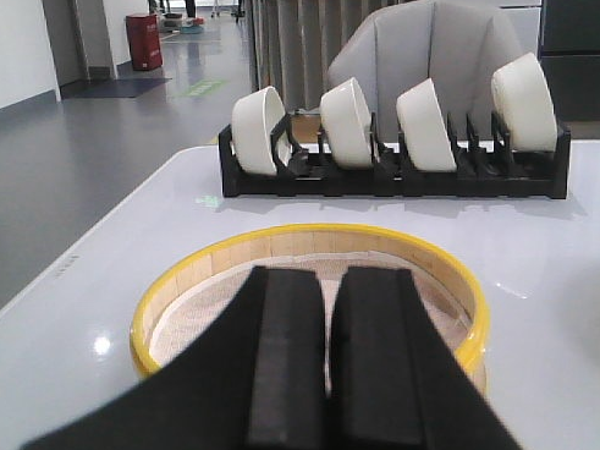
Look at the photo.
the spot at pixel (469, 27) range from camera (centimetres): 150.8
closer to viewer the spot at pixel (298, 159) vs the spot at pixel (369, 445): spot at pixel (369, 445)
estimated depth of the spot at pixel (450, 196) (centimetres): 69.6
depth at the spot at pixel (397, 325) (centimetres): 9.6
